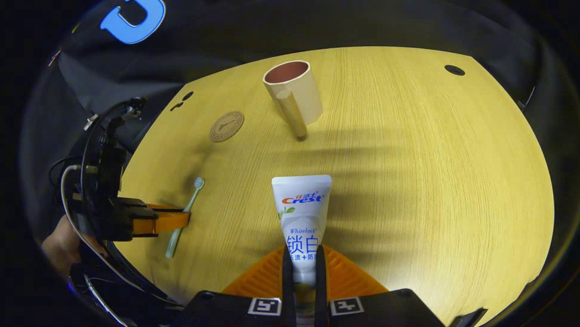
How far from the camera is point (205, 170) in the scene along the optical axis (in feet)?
1.151

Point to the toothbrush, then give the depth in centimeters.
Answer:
(173, 244), 27.3 centimeters

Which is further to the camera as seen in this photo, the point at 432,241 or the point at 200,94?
the point at 200,94

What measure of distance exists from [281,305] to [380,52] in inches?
22.31

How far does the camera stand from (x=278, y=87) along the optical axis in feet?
0.857

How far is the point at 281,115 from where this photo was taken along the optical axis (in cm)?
35.7

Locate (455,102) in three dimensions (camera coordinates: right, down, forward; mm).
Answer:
(304, -129, 239)

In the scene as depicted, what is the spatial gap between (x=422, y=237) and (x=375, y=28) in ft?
1.730

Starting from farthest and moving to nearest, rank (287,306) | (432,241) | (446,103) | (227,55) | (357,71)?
(227,55)
(357,71)
(446,103)
(432,241)
(287,306)

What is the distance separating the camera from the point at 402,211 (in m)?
0.196

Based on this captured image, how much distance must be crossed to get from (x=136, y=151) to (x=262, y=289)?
2.592 ft

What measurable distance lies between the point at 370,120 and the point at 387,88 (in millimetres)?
104

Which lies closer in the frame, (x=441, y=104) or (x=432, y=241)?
(x=432, y=241)

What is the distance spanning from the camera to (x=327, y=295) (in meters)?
0.069

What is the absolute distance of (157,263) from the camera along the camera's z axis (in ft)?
0.892

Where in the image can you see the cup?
(297,92)

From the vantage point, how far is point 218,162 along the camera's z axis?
1.145 feet

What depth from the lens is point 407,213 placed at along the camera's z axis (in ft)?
0.631

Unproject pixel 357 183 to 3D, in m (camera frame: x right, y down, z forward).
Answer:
(0.087, 0.029, 0.237)
